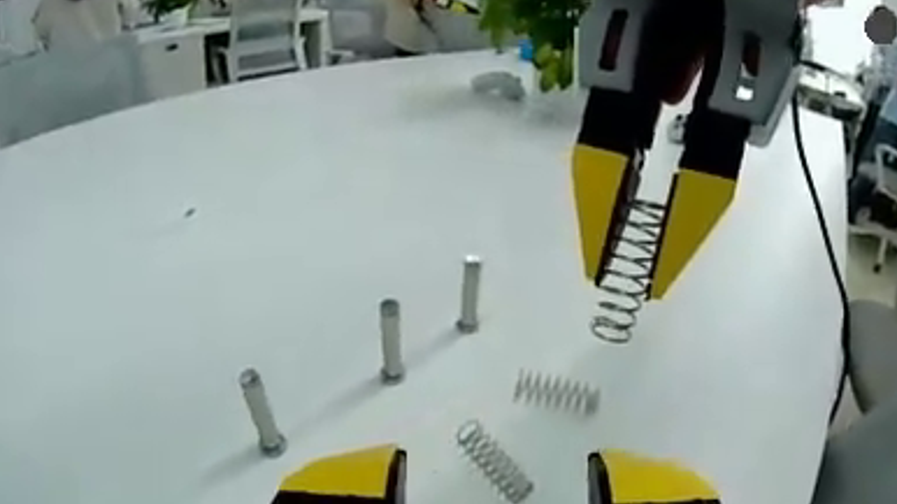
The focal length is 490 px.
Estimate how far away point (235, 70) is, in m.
2.55
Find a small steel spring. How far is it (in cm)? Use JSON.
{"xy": [561, 393], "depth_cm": 30.3}
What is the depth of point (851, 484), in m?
0.22
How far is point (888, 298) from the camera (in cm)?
201.5
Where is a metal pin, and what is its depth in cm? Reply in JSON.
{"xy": [252, 386], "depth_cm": 20.5}
